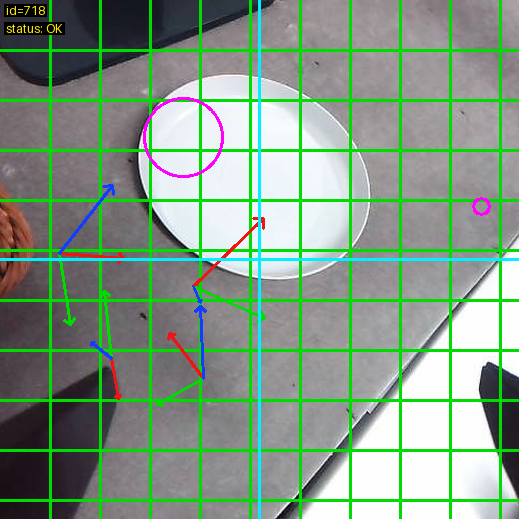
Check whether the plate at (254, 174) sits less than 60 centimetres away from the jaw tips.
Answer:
Yes
